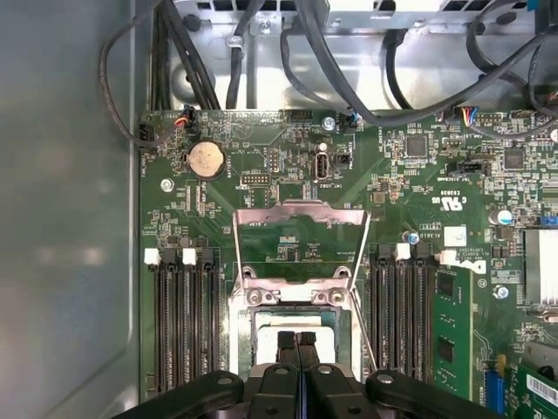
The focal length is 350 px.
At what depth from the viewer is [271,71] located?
217mm

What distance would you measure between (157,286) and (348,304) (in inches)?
4.31

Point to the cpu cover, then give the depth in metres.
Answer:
[301,214], 0.191 metres

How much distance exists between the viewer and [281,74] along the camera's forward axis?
0.217 meters

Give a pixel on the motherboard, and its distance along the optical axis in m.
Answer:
(261,148), 0.202 m

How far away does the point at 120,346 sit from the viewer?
0.182m

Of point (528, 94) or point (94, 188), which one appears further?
point (528, 94)

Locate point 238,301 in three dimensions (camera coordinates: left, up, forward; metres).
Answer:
(0.022, -0.050, 0.197)

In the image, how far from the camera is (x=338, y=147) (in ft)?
0.664

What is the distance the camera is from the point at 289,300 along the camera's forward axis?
19.5 centimetres

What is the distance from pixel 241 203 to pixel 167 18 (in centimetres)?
12.0

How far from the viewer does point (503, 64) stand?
0.605ft

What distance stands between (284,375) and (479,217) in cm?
15.7

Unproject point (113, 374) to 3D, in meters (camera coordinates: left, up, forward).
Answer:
(0.083, -0.081, 0.174)

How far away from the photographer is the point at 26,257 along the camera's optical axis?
0.114 metres

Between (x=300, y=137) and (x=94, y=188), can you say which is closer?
(x=94, y=188)

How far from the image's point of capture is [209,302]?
198 mm

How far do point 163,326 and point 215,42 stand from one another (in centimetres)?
17.8

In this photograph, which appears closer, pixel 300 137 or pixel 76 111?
pixel 76 111
